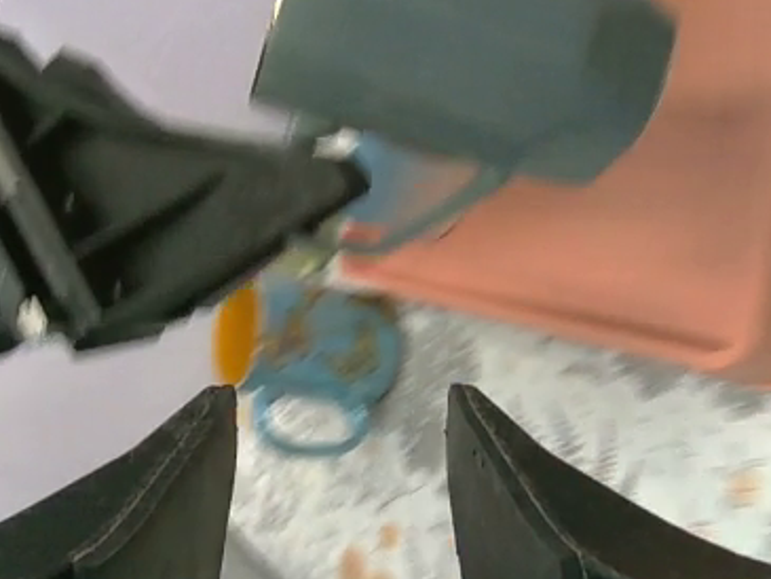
- Cropping away the half of the image without the part of the tray seen at (727, 163), which half would be kept, right or left?
= right
- Which way should the tray seen at (727, 163) be pushed to move it toward the nearest side edge of the photo, left or right?
= right
